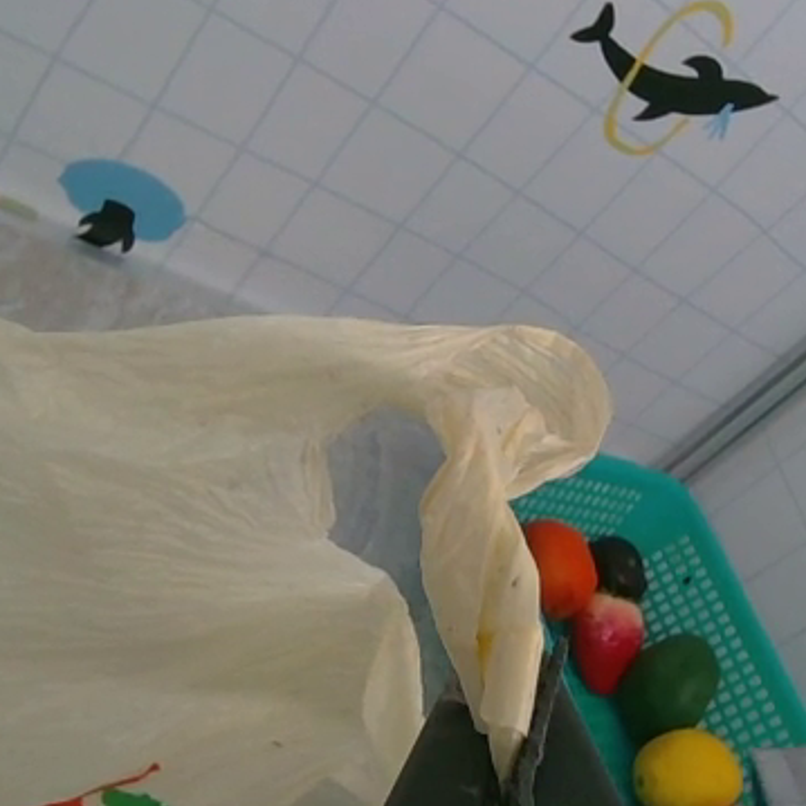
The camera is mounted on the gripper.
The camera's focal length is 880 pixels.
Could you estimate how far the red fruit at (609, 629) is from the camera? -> About 66.3 cm from the camera.
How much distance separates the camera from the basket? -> 74.4 cm or so.
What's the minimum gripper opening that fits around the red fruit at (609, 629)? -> It measures about 5.2 cm.
